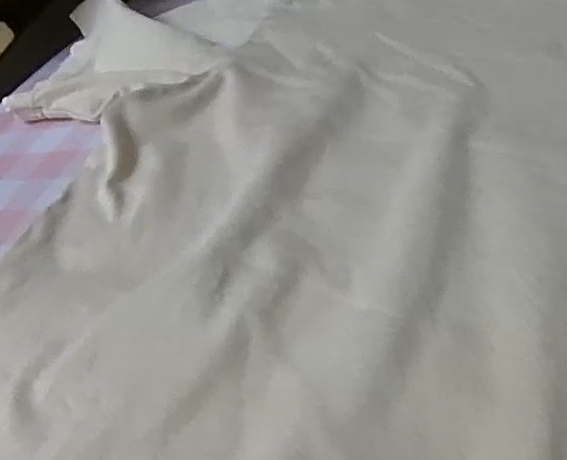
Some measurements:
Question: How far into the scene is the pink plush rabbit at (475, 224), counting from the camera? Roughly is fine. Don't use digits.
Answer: No pink plush rabbit in view

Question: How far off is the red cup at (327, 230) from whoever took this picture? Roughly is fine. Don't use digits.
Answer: No red cup in view

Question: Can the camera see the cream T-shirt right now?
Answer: Yes

